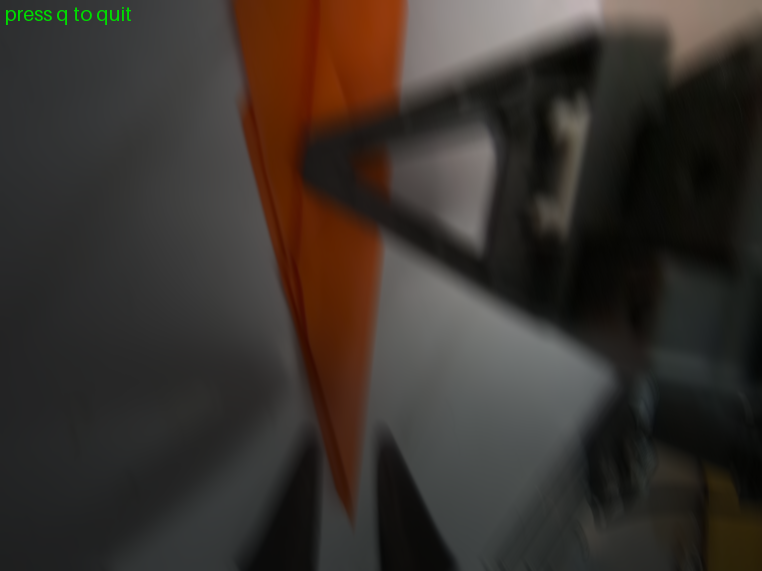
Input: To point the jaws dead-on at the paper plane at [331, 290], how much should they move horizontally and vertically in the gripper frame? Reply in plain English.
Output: To center the paper plane at [331, 290] on the tool axis, the gripper moves 0.4 centimeters to the left and 2.6 centimeters up.
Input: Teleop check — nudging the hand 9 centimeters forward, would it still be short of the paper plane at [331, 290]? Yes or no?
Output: no
